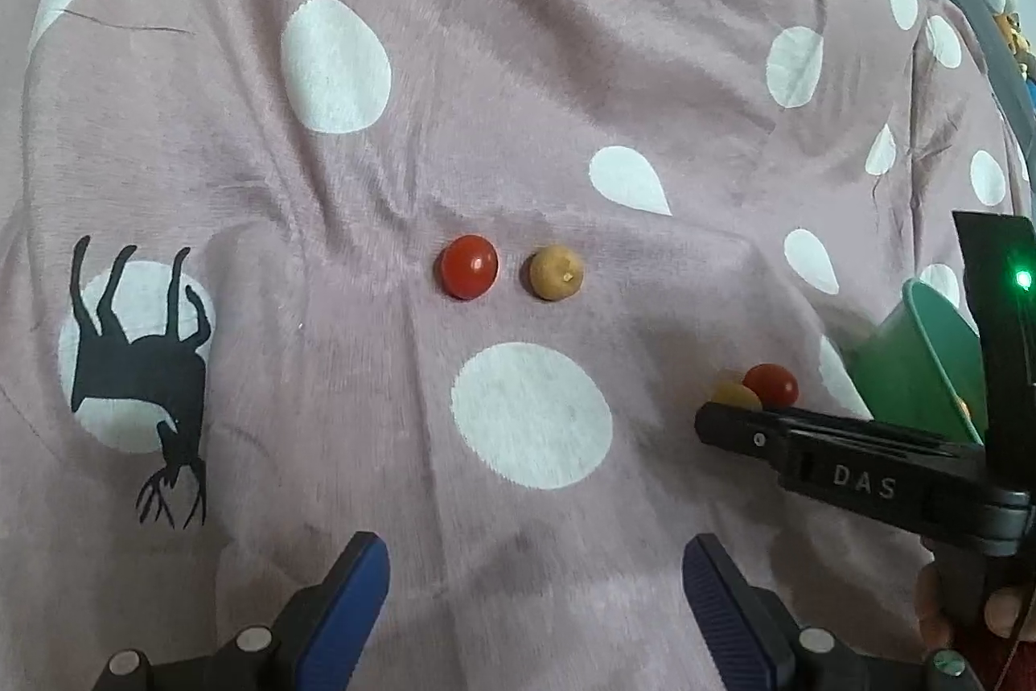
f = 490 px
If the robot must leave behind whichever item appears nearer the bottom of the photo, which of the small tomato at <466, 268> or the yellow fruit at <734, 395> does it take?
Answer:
the small tomato
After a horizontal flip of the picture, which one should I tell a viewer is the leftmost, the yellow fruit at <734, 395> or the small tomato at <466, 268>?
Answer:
the yellow fruit
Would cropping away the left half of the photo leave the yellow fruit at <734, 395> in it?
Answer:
yes
